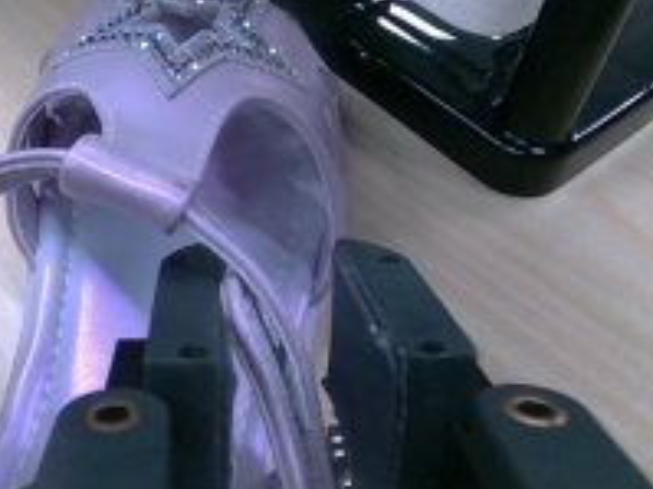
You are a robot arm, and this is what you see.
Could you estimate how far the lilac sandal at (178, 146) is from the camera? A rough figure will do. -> About 9 cm.
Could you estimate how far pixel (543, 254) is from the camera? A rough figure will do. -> About 17 cm.
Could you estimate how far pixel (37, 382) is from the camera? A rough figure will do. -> About 11 cm.
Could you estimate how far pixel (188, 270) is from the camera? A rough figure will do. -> About 9 cm.
